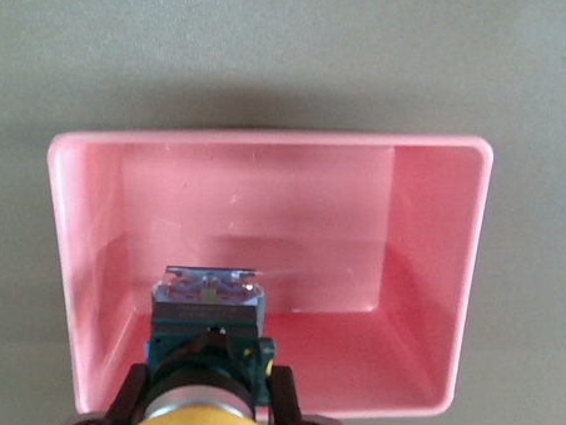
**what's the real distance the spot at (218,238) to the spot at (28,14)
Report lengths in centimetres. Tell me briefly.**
The distance is about 12.8cm.

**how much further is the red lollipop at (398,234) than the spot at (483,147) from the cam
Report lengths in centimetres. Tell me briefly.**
I can't spot any red lollipop.

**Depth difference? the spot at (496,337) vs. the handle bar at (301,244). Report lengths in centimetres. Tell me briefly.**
No handle bar in view, so I can't say.

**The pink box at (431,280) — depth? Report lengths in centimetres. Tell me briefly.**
Roughly 20.2cm from the viewpoint.

